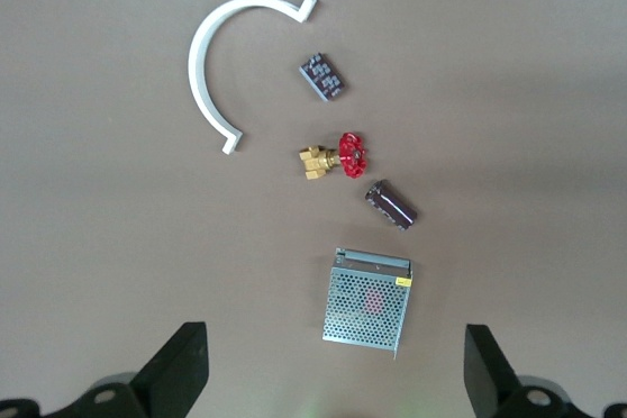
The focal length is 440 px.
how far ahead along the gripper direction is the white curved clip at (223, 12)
12.6 in in the pointing direction.
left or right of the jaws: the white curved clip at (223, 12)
Should be left.
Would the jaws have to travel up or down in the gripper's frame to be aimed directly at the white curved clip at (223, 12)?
It's up in the gripper's frame.
